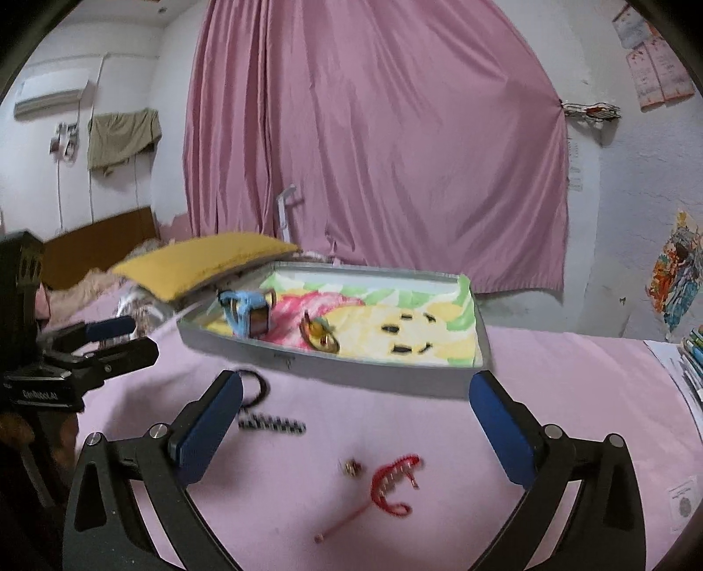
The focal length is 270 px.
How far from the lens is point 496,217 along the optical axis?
44.78 inches

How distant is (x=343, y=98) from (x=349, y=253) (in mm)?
889

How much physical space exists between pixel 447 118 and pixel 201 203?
172.8 centimetres

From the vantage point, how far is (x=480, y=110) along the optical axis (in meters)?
0.94

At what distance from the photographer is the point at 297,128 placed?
1315 mm

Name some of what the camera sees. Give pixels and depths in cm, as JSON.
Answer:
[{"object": "tiny earring", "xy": [352, 467], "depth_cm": 16.2}, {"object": "watch", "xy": [246, 314], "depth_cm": 27.4}, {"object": "pink stick", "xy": [343, 523], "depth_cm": 12.2}]

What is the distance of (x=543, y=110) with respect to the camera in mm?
804

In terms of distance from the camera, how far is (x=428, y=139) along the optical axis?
44.15 inches

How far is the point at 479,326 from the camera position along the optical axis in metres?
0.28

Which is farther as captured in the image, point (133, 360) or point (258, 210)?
point (258, 210)

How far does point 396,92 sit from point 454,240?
0.83 metres

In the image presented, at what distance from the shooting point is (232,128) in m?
1.43

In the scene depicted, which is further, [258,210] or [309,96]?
[258,210]

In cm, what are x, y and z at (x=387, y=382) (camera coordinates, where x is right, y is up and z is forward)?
(3.0, -7.5, 22.4)

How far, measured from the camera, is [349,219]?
4.722 ft

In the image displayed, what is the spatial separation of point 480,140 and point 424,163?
311mm

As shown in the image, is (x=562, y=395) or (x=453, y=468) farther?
(x=562, y=395)

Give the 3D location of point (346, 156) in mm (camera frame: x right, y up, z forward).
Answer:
(-37, 745, 1305)
